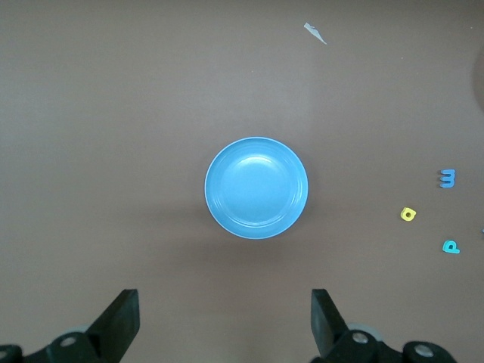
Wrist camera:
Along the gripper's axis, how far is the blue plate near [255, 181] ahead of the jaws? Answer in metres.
0.41 metres
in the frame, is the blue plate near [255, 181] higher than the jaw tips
yes
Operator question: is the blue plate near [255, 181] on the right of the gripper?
yes
